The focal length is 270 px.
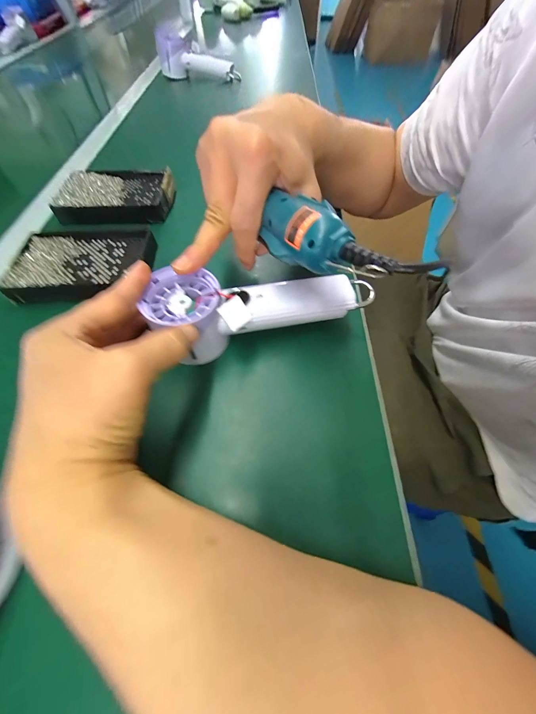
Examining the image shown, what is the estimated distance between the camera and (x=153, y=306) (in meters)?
0.212

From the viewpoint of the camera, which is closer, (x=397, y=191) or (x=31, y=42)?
(x=397, y=191)

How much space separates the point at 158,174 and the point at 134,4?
1.822 m

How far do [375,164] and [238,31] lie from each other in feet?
3.757

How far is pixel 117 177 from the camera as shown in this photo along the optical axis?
375 millimetres

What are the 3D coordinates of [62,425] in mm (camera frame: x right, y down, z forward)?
(-89, 30, 116)

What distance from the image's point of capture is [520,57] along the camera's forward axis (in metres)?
0.193

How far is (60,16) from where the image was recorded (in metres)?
0.962

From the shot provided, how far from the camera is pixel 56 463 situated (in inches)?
4.51

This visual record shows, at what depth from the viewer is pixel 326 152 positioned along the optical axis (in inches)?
9.78

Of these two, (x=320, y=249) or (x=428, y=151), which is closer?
(x=320, y=249)

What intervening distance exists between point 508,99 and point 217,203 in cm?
23.8

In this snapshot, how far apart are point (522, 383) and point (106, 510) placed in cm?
31.0

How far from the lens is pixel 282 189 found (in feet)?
0.679

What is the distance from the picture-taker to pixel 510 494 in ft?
1.039

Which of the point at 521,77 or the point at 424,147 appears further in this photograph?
the point at 424,147

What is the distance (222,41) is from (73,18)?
599 millimetres

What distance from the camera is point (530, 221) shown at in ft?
0.749

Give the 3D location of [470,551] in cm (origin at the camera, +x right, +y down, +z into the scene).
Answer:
(61.8, 59.4, 81.2)

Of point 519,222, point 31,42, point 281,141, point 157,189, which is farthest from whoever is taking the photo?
point 31,42

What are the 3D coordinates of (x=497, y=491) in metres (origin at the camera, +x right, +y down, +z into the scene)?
(0.279, 0.163, 0.323)

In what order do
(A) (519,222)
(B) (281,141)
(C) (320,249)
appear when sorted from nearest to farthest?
(C) (320,249)
(B) (281,141)
(A) (519,222)

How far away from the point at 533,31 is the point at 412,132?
5.05 inches
